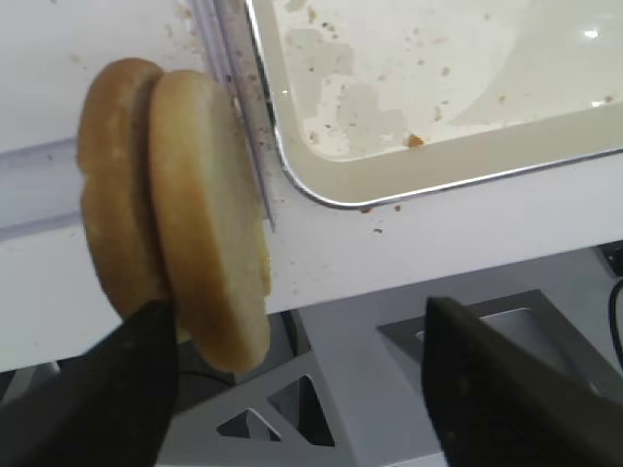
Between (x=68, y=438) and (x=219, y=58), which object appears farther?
(x=219, y=58)

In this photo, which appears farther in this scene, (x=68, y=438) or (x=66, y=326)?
(x=66, y=326)

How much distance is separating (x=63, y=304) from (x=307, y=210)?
11.6 centimetres

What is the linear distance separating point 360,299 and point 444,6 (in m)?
0.375

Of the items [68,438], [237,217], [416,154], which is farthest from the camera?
[416,154]

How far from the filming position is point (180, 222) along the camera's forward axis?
0.415ft

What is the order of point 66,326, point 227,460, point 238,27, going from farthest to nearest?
point 227,460, point 66,326, point 238,27

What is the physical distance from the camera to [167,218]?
126 millimetres

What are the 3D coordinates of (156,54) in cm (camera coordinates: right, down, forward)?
(-5.6, -6.5, 19.1)

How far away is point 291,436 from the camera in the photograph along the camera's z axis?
37.8cm

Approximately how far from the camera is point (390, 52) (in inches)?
7.95

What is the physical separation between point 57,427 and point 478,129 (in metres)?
0.195

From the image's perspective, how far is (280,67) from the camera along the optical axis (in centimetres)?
19.8

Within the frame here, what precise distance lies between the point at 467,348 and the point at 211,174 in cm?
7.4

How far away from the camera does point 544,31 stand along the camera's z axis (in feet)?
0.677

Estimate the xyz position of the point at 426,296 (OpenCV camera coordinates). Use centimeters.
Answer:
(11.2, 6.1, 52.8)

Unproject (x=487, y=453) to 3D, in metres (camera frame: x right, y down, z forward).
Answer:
(0.028, 0.035, 0.089)

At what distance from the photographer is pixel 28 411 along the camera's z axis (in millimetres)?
74

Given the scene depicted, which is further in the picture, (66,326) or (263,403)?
(263,403)

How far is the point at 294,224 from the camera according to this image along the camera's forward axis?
0.235 meters

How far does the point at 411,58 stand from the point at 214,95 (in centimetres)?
8.9

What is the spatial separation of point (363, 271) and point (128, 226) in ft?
0.474

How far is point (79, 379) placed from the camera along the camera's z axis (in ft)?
0.274
